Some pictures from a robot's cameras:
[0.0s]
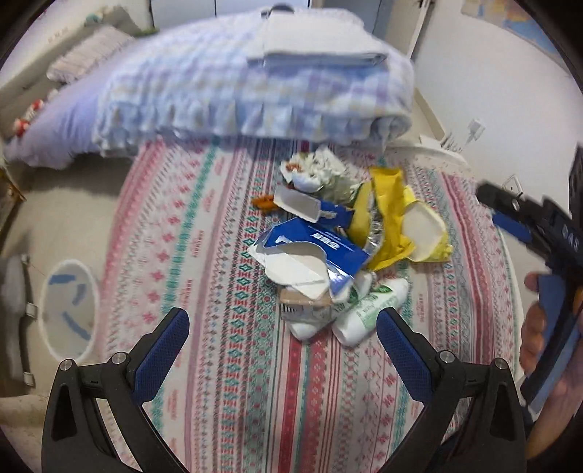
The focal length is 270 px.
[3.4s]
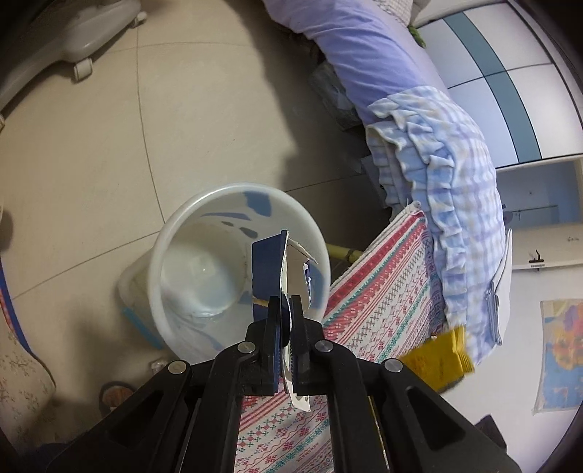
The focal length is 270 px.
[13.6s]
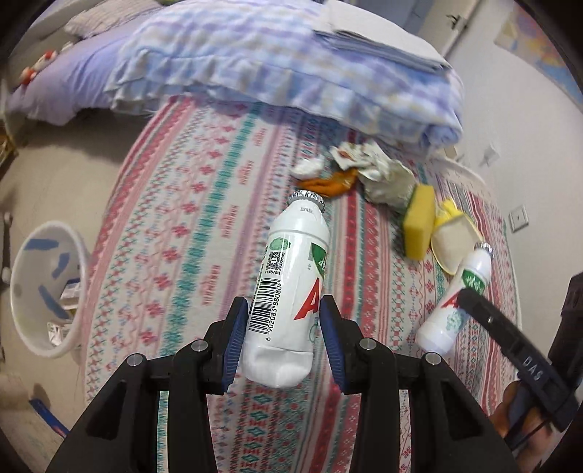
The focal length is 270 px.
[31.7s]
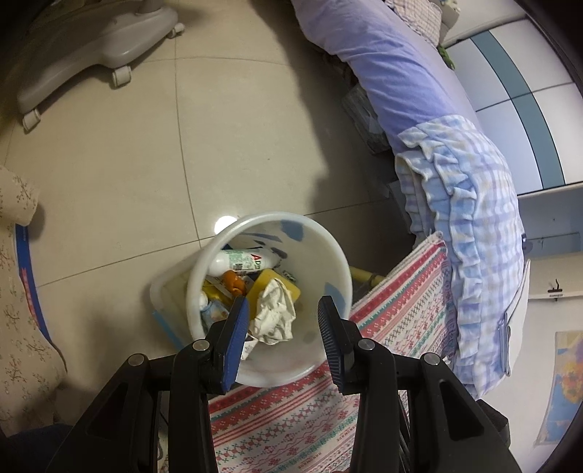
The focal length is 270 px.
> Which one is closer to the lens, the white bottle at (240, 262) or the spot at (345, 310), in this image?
the spot at (345, 310)
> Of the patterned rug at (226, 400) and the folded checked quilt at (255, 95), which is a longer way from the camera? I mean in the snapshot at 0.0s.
the folded checked quilt
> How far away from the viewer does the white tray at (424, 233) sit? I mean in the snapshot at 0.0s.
26.5 cm
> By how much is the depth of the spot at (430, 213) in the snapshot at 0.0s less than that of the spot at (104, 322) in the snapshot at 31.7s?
10.3 cm
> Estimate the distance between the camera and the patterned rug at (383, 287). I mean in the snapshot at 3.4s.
30.1 cm
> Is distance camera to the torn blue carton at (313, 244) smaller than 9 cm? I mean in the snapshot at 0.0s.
no
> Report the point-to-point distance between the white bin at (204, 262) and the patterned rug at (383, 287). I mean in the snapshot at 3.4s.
27.4 cm
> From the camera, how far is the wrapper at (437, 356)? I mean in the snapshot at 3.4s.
17.6 cm
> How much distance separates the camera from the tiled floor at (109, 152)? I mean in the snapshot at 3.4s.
35.3 cm
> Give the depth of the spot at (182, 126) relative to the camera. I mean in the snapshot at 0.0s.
32.0 cm
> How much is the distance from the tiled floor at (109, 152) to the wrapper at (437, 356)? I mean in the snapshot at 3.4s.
64.9 cm
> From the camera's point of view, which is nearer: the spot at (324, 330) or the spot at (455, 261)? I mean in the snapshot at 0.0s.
the spot at (324, 330)
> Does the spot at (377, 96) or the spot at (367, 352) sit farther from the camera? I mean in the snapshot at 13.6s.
the spot at (377, 96)
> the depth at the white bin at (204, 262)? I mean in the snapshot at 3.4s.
34.6 cm
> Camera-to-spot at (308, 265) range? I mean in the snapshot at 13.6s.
11.2 cm
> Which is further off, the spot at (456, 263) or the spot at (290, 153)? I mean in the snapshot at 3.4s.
the spot at (290, 153)
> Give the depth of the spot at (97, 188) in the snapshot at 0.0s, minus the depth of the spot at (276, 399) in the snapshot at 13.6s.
53.1 cm
